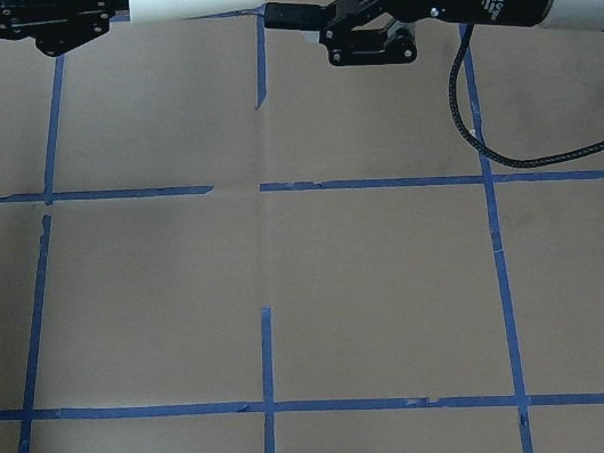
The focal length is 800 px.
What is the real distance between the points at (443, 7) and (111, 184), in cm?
50.2
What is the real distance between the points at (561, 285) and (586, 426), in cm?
14.2
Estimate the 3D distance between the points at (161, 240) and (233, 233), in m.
0.08
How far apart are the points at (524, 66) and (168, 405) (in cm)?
55.9
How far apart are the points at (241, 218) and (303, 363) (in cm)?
17.2
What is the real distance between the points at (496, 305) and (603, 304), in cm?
10.7
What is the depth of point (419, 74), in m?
0.94
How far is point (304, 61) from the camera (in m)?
0.95
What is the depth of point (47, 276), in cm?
85.5
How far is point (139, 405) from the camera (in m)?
0.80
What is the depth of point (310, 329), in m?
0.82
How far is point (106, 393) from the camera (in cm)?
79.9
